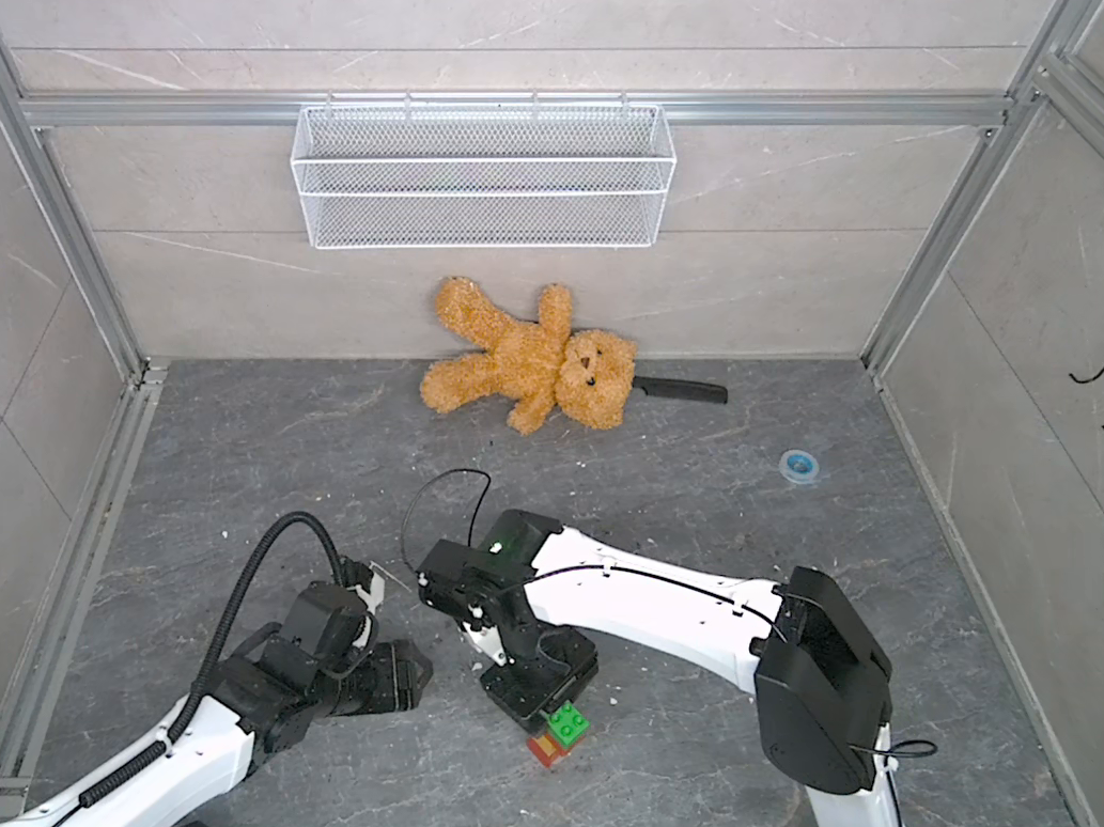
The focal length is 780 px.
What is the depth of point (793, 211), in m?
1.07
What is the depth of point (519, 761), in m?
0.85
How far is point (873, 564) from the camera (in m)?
1.01
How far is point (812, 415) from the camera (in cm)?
117.7
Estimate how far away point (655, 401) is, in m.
1.19
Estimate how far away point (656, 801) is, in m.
0.82
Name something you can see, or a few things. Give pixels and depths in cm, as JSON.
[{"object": "black comb", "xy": [713, 392], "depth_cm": 119.9}, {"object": "brown teddy bear", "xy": [546, 370], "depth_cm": 113.6}, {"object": "blue tape roll", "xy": [797, 466], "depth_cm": 110.1}, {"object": "white wire mesh basket", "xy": [619, 180], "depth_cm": 90.7}]
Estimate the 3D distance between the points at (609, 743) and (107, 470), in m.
0.81
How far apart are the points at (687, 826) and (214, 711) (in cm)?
51.8
